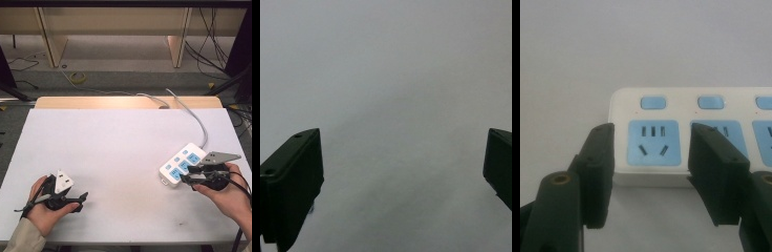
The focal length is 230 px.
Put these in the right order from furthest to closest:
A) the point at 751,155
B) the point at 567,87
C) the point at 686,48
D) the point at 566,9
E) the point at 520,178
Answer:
the point at 566,9 → the point at 686,48 → the point at 567,87 → the point at 520,178 → the point at 751,155

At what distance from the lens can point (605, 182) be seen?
77 mm

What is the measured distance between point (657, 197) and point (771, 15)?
25.3 cm

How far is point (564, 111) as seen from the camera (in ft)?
0.652

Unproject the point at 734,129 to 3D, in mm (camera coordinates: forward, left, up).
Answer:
(155, -59, -2)

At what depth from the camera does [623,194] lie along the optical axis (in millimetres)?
161

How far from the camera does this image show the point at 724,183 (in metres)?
0.075

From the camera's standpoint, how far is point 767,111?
164 millimetres

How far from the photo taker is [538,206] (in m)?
0.058

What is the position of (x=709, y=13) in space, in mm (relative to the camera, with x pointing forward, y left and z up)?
(277, -75, 135)

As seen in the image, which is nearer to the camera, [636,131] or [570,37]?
[636,131]

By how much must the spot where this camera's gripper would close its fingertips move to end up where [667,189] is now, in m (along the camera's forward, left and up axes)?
(0.050, -0.013, -0.037)

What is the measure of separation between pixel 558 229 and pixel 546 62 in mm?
219

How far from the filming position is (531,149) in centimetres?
17.9

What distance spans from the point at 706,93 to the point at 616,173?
8.9 centimetres

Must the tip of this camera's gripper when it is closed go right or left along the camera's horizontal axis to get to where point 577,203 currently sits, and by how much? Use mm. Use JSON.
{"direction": "left", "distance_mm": 20}

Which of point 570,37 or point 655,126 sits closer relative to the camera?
point 655,126

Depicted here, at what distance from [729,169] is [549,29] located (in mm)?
268

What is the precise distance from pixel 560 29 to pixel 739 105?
216 mm

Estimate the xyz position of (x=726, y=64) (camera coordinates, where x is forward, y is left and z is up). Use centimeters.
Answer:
(23.1, -7.9, 6.1)

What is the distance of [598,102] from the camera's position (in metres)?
0.205

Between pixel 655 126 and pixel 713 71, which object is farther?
pixel 713 71

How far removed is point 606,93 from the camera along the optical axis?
0.692ft

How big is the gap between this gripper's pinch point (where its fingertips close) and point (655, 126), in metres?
0.045

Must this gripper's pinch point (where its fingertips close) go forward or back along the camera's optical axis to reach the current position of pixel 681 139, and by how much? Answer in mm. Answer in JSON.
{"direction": "forward", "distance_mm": 39}

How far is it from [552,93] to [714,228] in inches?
6.86

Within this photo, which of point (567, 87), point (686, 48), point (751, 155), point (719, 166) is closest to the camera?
point (719, 166)
